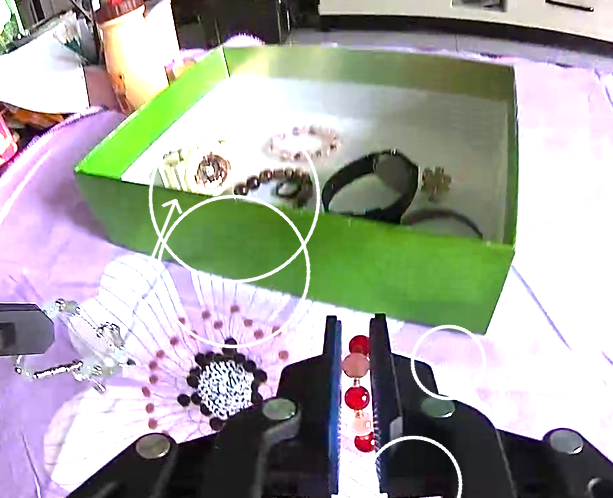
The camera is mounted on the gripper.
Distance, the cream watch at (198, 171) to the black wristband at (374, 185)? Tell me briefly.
Looks like 133 mm.
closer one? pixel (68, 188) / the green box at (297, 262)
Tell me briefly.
The green box at (297, 262) is nearer the lens.
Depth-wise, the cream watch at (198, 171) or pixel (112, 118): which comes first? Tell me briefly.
The cream watch at (198, 171), by the look of it.
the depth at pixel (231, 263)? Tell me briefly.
The depth is 246 mm.
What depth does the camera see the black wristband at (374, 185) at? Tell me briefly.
I'd estimate 304 mm.
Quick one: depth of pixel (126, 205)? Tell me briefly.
Roughly 248 mm.
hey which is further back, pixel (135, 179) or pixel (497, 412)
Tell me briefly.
Probably pixel (135, 179).
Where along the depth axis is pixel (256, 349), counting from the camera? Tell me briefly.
It's 227 mm away.
